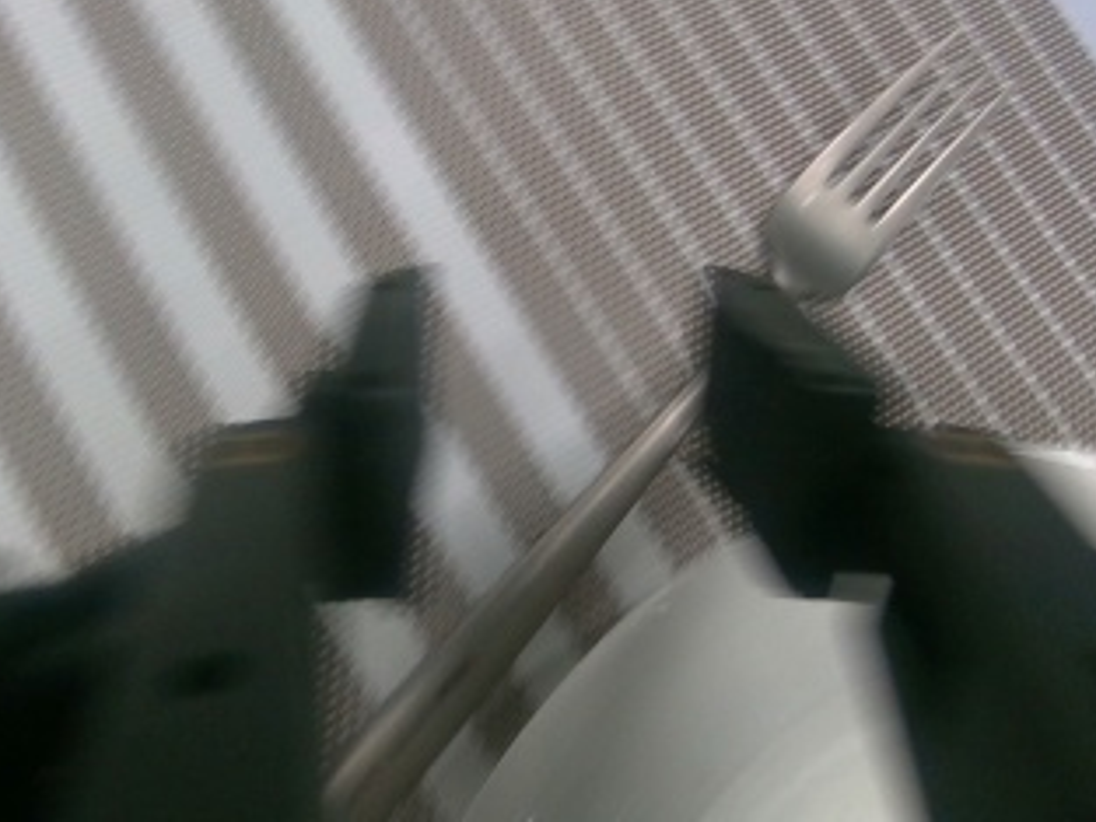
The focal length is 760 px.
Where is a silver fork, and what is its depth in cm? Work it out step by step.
Position in the image: (835, 225)
Edge pixels: (841, 137), (918, 209)
Size in the image = sqrt((918 - 841)**2 + (209 - 137)**2) = 105 px
True size ~ 2.2 cm
Depth = focal length * true size / size in the image = 760 * 2.2 / 105 = 15.9 cm
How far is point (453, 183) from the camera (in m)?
0.143
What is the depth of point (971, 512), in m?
0.069
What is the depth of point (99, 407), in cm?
12.6
